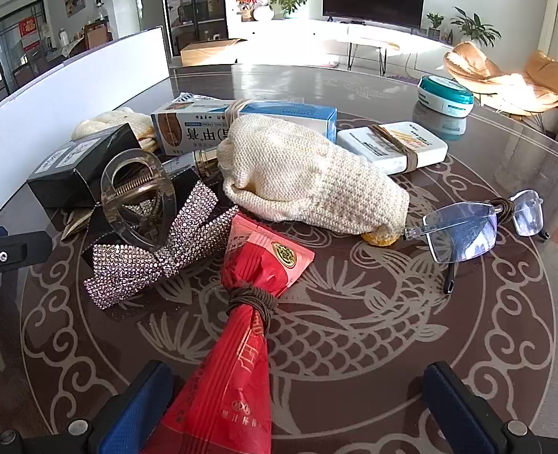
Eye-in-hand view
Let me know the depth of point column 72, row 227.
18.0 centimetres
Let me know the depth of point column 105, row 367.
10.9 centimetres
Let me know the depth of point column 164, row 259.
12.7 centimetres
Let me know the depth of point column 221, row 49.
235.7 centimetres
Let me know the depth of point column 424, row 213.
17.1 centimetres
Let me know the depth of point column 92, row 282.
11.7 centimetres
